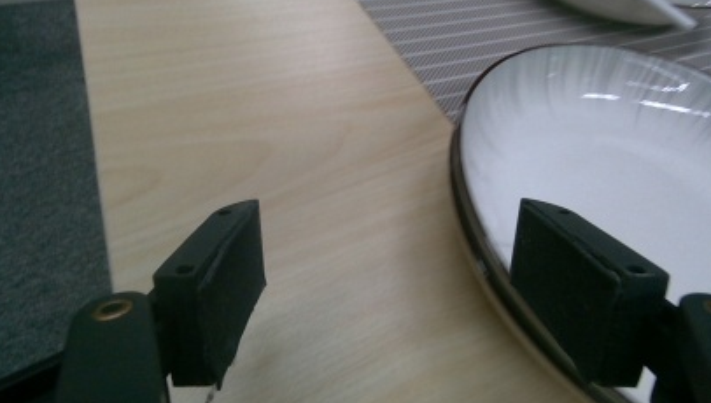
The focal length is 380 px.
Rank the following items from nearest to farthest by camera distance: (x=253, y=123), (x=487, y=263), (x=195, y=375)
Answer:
(x=195, y=375) < (x=487, y=263) < (x=253, y=123)

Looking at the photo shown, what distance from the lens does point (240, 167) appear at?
16.9 centimetres

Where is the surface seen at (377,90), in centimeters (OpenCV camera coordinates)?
(1.2, -6.1, 21.0)

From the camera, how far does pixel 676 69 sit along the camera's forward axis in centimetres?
18.9

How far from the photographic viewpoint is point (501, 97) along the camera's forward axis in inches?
6.81

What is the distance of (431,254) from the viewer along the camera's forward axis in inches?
6.22

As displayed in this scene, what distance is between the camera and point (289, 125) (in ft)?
0.611

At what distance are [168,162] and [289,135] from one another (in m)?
0.055

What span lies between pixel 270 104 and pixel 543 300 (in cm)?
15.4

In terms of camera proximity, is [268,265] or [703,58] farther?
[703,58]

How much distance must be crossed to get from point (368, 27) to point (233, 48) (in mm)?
86

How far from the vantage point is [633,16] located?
0.260 metres

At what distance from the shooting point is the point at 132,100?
0.181 metres

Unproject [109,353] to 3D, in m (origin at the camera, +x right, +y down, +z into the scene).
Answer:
(-0.036, 0.022, 0.055)

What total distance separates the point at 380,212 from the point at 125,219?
103mm

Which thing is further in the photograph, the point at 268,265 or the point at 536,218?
the point at 268,265

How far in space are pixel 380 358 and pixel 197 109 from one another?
141mm

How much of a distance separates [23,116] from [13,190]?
0.806 ft

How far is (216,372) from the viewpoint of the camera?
0.071 m

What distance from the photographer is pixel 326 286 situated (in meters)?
0.144

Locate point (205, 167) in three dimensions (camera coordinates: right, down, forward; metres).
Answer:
(-0.066, -0.015, 0.166)

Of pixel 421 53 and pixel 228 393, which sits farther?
pixel 421 53

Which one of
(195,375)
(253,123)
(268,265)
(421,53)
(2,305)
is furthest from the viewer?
(2,305)
